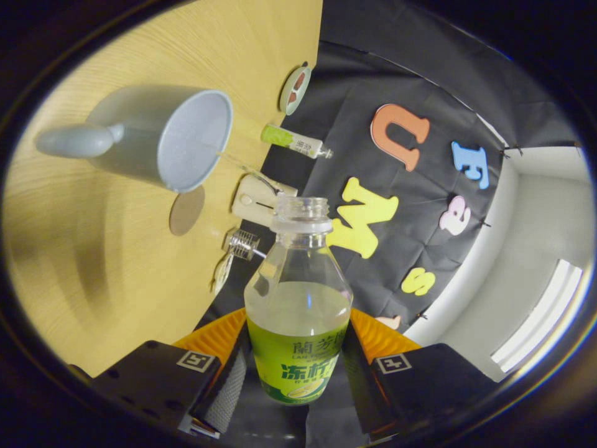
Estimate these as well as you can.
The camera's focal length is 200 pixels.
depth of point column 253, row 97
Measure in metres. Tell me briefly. Point column 253, row 97 appears at a camera distance of 0.36 metres.
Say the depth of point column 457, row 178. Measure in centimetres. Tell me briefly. The distance from the camera to point column 457, row 178 is 79 centimetres.
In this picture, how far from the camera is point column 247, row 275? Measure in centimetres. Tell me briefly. The z-distance from the camera to point column 247, row 275 is 90 centimetres.
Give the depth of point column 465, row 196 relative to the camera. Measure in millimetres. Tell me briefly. From the viewpoint of this photo, point column 465, row 196 is 825 millimetres away.
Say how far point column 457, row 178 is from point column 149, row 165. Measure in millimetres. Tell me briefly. The estimated distance from point column 149, row 165 to point column 457, row 178 is 1189 millimetres.
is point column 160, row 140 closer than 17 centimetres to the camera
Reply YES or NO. YES.
